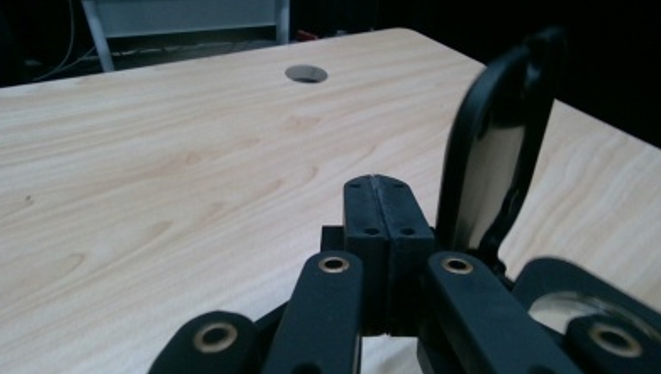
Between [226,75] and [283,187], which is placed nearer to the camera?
[283,187]

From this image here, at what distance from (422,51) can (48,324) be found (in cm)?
51.0

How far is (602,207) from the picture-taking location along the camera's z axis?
0.985 feet

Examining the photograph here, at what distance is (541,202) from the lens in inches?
11.68

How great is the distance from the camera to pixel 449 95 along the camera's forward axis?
0.426 meters

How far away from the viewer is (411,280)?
8.2 centimetres

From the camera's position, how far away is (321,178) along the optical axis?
29.4 centimetres

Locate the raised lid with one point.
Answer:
(495, 153)

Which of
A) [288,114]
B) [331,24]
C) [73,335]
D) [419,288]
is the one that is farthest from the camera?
[331,24]

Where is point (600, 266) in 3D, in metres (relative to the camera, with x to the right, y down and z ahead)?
(0.189, 0.056, 0.252)

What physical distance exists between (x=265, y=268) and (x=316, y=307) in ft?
0.563

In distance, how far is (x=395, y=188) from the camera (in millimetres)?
113

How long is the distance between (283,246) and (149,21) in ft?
5.093

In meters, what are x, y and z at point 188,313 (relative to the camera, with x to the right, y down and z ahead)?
(-0.076, 0.069, 0.199)

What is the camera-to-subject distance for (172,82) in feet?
1.262

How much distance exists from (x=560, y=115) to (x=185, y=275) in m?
0.425

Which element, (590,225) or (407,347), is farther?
(590,225)

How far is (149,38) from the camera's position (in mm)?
1649
